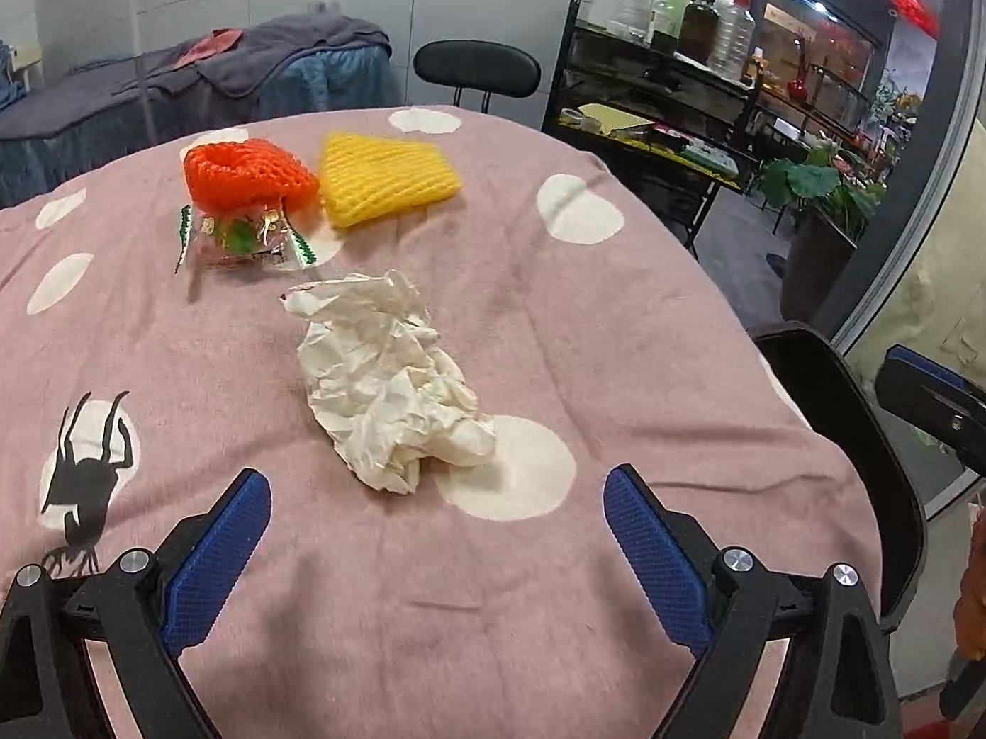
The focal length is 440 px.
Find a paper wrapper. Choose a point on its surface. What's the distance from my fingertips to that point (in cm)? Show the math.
Where the fingertips would meet: pixel (438, 464), depth: about 13.1 cm
Paper wrapper: pixel (392, 400), depth: about 16.7 cm
Forward = object depth - fingertip depth = 16.7 - 13.1 = 3.6 cm
Right of the fingertips: about -1.8 cm
Down from the fingertips: about -1.5 cm
Total distance = sqrt(forward^2 + right^2 + down^2) = sqrt(3.6^2 + (-1.8)^2 + (-1.5)^2) = 4.3 cm
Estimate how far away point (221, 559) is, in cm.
8.0
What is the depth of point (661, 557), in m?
0.076
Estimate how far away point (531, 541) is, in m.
0.147
